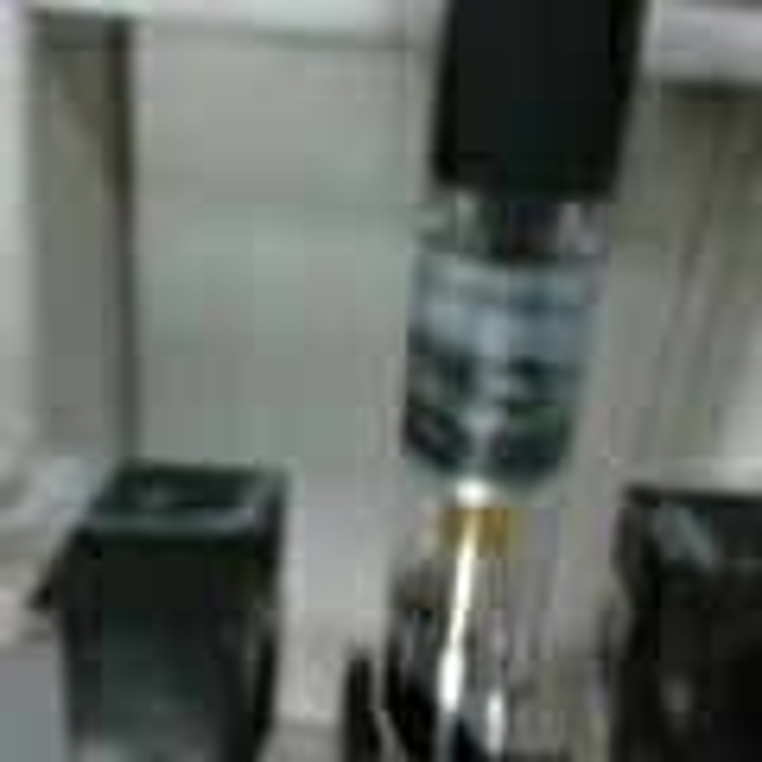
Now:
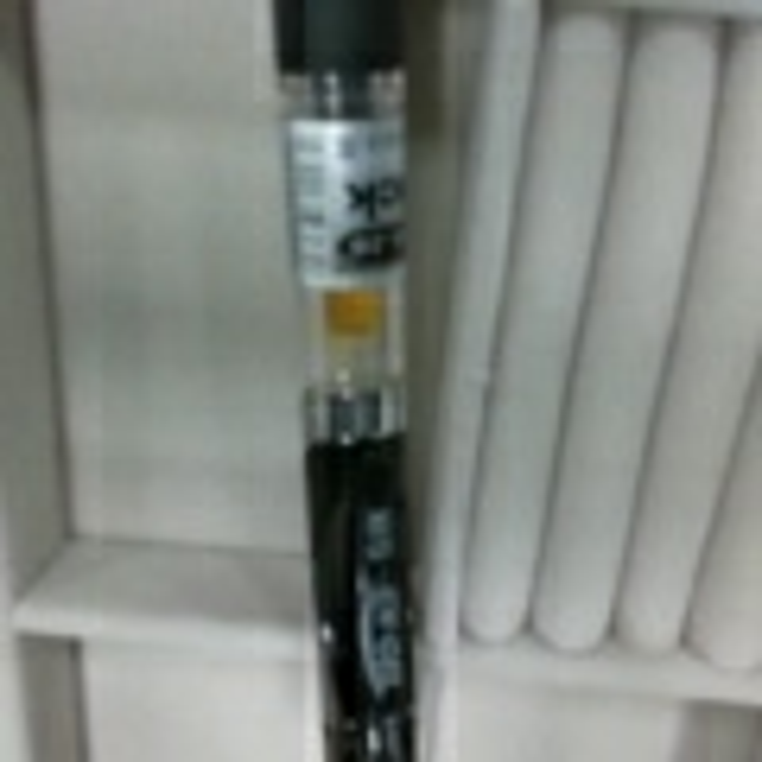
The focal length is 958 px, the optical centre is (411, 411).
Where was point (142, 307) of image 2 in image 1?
[246, 445]
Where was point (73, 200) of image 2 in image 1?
[166, 313]
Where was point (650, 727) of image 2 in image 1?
out of view
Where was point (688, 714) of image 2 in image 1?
out of view
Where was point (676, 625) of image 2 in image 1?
out of view
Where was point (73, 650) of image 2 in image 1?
out of view
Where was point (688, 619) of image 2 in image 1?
out of view
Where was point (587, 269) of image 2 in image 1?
out of view
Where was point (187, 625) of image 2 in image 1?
out of view
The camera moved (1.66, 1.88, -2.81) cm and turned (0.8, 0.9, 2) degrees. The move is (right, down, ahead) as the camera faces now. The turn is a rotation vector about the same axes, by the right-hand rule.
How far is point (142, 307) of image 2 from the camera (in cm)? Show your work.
In image 1: (246, 445)
Lens distortion: small
With the camera's turn undone = (246, 445) rotated by (-0.8, -0.9, -2) degrees = (232, 465)
Parallax in y = 465 - 307 = 158 px
Pixels from centre = 465 - 411 = 54 px
Depth = (focal length * move down - pixels from centre * move ahead) / parallax = (958 * 1.88 - 54 * (-2.81)) / 158 = (1801.04 - (-151.74)) / 158 = 1952.78 / 158 = 12.4 cm
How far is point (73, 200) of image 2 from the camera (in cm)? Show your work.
In image 1: (166, 313)
Lens distortion: small
With the camera's turn undone = (166, 313) rotated by (-0.8, -0.9, -2) degrees = (147, 335)
Parallax in y = 335 - 200 = 135 px
Pixels from centre = 335 - 411 = -76 px
Depth = (focal length * move down - pixels from centre * move ahead) / parallax = (958 * 1.88 - (-76) * (-2.81)) / 135 = (1801.04 - 213.56) / 135 = 1587.48 / 135 = 11.8 cm
